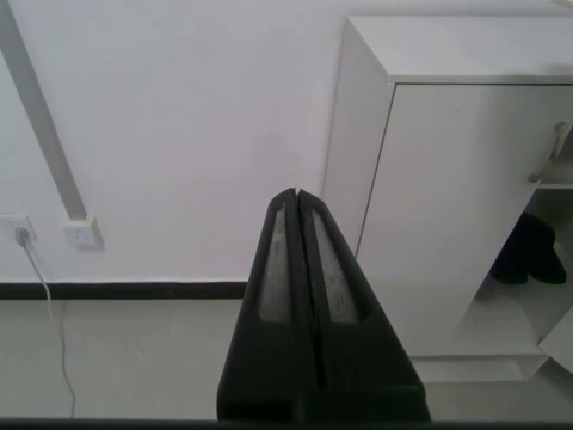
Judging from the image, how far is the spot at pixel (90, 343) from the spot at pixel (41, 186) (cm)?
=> About 46.3 centimetres
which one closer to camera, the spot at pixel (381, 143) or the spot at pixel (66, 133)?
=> The spot at pixel (381, 143)
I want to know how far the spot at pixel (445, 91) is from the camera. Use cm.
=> About 48.6 centimetres
